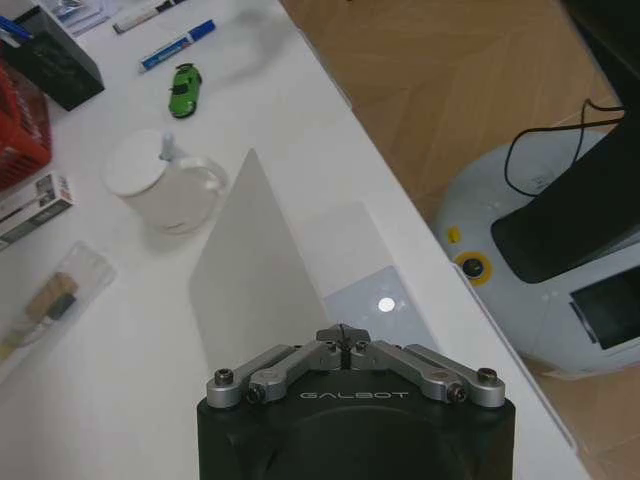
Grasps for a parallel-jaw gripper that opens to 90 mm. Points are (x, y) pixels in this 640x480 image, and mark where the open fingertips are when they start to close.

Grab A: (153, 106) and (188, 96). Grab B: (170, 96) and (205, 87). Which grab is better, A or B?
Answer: B

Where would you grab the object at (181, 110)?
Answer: [[168, 118], [202, 70]]

